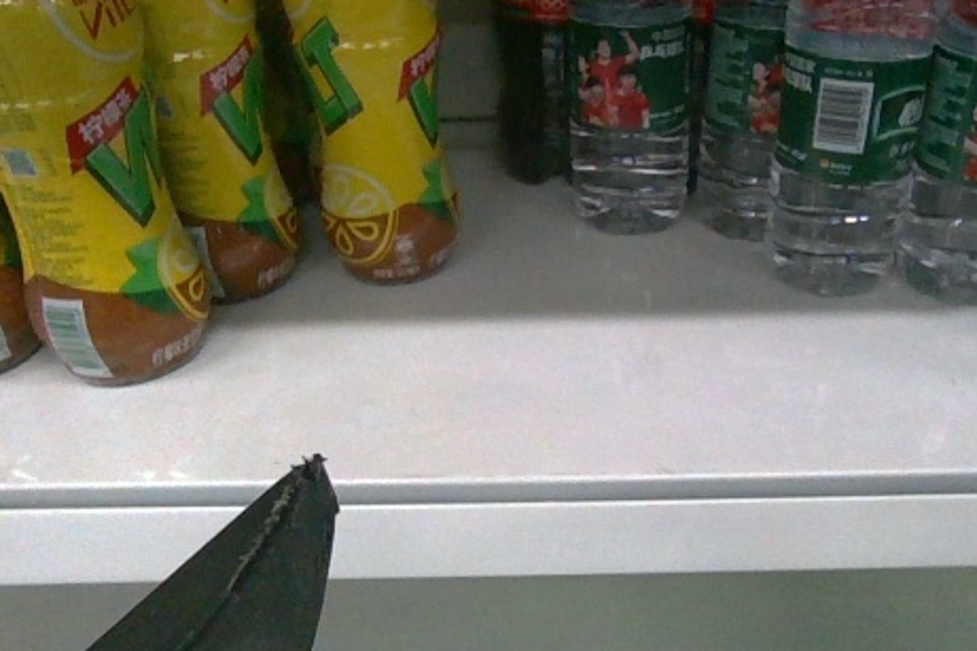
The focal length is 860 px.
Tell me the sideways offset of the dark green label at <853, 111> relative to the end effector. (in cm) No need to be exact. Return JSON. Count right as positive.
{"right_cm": 10}

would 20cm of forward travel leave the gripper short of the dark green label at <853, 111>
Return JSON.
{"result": true}

